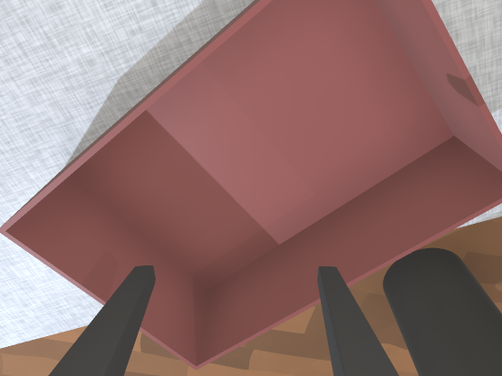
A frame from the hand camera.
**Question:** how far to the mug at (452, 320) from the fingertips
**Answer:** 0.170 metres

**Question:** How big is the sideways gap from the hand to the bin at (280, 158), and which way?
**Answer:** right: 0.023 metres

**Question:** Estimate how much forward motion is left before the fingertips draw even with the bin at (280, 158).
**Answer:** 0.112 metres

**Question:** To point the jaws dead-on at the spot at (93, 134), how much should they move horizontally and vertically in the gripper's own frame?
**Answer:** left: 0.104 metres, then up: 0.015 metres

